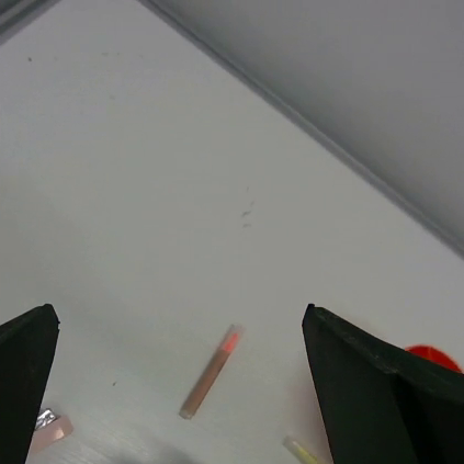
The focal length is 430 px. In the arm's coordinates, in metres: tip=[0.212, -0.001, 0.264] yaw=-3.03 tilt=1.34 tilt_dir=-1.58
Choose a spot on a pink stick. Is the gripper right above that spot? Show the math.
Pink stick: pixel (211, 373)
Spot straight below the gripper: (48, 407)
Error right in the picture ≈ 0.157 m
Error up in the picture ≈ 0.042 m
Picture right, in the arm's axes = (cos(yaw), sin(yaw)) = (cos(-3.03), sin(-3.03)) = (-0.994, -0.111)
Picture up, in the arm's axes = (-sin(yaw), cos(yaw)) = (0.111, -0.994)
Move = error right × picture right + error up × picture up = 0.157 × (-0.994, -0.111) + 0.042 × (0.111, -0.994) = (-0.151, -0.059) m
Goal = tip + move = (0.212, -0.001) + (-0.151, -0.059) = (0.061, -0.060) m
Distance to move = √((-0.151)² + (-0.059)²) = 0.162 m
Lined up (within 0.02 m)? 0.162 ≥ 0.02, so no
